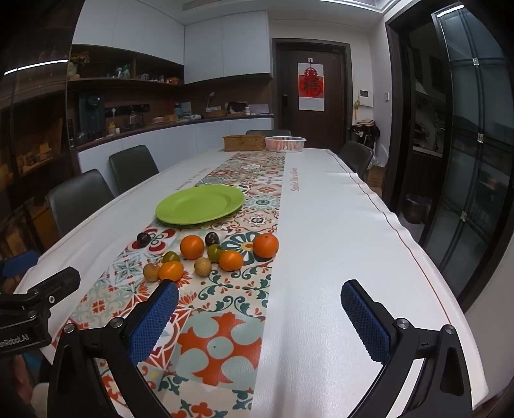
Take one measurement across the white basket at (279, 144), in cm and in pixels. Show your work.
Actual size ≈ 23.6 cm
Edge pixels: (265, 144), (304, 144)
Size in pixels = 304 - 265 = 39 px
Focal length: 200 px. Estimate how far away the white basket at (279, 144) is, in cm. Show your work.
Distance = focal length × actual size / size in pixels = 200 × 23.6 / 39 = 121.0 cm
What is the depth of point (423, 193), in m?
1.686
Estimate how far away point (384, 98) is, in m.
1.505
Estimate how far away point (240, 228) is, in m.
0.386
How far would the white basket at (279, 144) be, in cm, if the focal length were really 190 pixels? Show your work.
Distance = focal length × actual size / size in pixels = 190 × 23.6 / 39 = 115.0 cm
